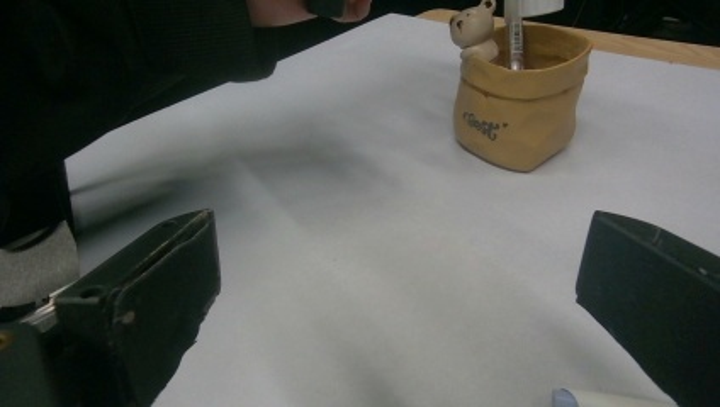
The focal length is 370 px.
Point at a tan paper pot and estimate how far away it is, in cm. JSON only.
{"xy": [513, 114], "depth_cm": 23.4}
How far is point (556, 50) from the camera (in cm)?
25.1
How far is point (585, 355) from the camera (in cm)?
16.5
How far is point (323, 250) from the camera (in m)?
0.242
